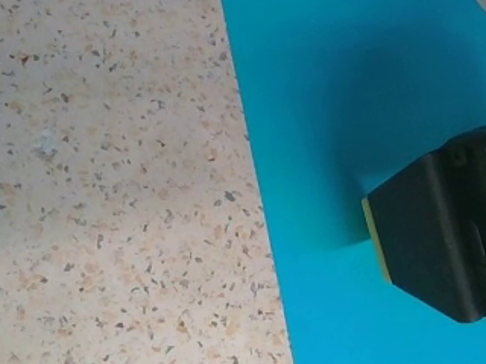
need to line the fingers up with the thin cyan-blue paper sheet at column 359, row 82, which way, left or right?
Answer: That's right.
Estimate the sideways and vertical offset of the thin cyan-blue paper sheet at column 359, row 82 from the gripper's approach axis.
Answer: The gripper should go 2.3in to the right and 1.4in down.
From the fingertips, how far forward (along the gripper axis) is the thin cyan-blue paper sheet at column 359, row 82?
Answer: 7.6in ahead.
